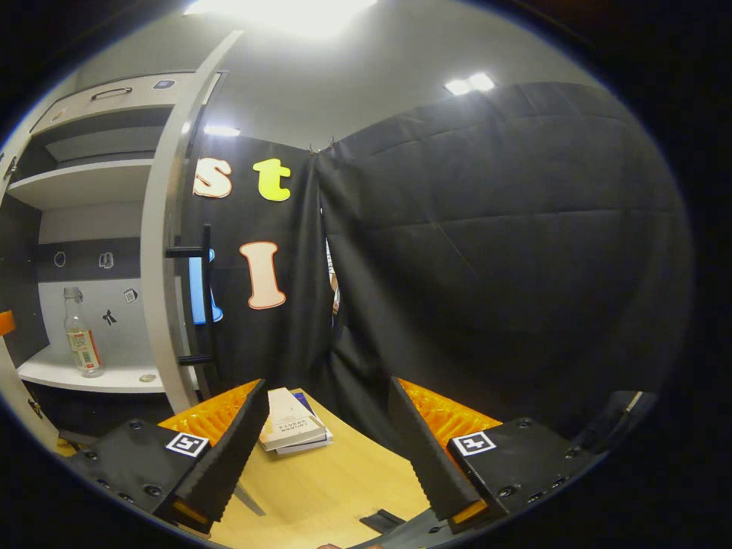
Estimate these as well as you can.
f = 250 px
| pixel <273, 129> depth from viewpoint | 105.8 cm |
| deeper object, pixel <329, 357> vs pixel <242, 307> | Pixel <329, 357> |
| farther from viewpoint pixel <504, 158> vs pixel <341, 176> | Pixel <341, 176> |
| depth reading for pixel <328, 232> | 110.1 cm |
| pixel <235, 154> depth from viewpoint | 87.0 cm |
